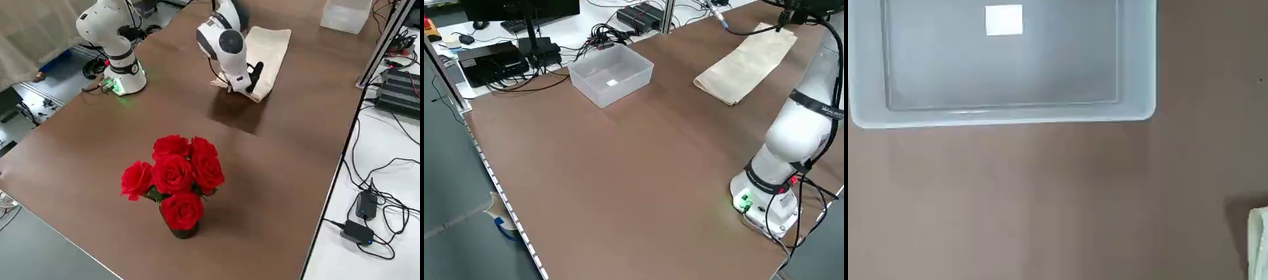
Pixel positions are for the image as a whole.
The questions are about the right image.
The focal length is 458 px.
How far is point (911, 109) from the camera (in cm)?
58.3
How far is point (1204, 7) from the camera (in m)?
0.562
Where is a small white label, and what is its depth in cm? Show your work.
Position in the image: (1003, 19)
Opposite edges: (986, 20), (1022, 20)
Apparent span = 1022 - 986 = 36 px
Actual span: about 4.5 cm
Depth = focal length * actual span / apparent span = 458 * 4.5 / 36 = 57.2 cm
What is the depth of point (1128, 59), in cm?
54.1
